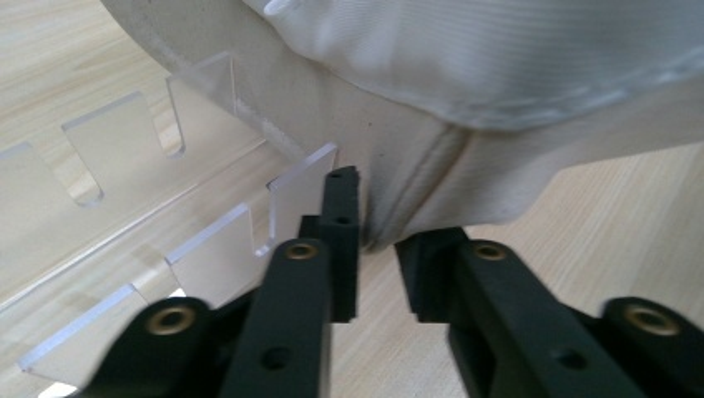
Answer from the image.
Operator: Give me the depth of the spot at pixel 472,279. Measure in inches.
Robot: ~2.8 in
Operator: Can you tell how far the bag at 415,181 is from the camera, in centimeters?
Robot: ~7.9 cm
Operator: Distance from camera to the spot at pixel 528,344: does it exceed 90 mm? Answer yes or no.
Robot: No
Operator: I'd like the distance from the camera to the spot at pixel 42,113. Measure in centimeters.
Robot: ~20.3 cm
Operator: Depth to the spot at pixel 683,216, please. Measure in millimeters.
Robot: ~228 mm
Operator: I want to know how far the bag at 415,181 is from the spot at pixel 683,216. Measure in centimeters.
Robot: ~24.9 cm
